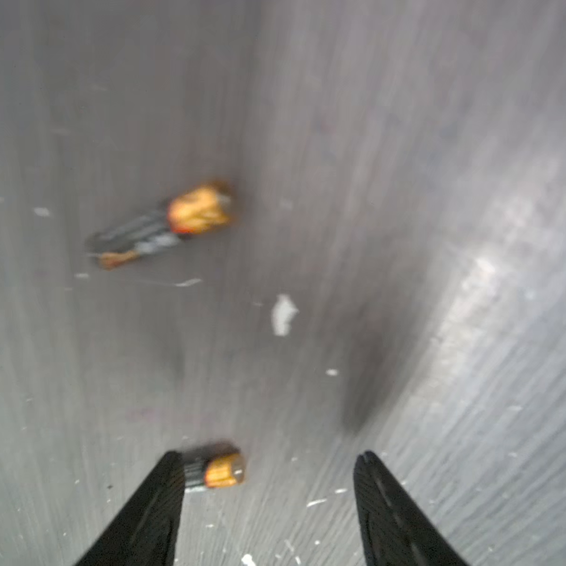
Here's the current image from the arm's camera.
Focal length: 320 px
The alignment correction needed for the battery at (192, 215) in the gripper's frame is 1.8 centimetres to the left and 6.8 centimetres up.
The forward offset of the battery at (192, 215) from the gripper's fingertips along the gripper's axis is 1.4 centimetres.
